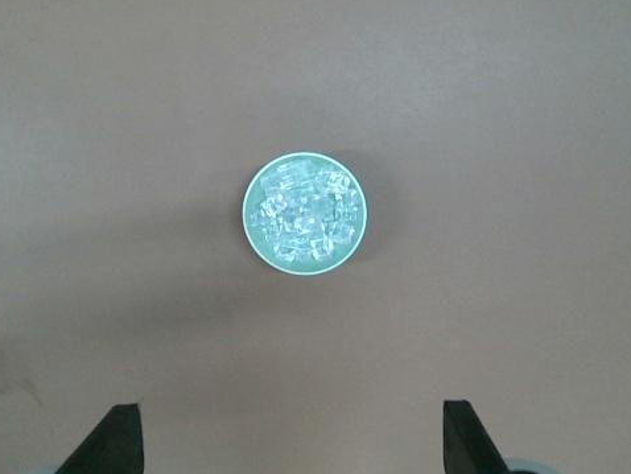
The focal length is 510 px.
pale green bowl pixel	[252, 211]
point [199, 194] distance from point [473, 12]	37.5cm
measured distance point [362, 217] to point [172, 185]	22.8cm
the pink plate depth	Not in view
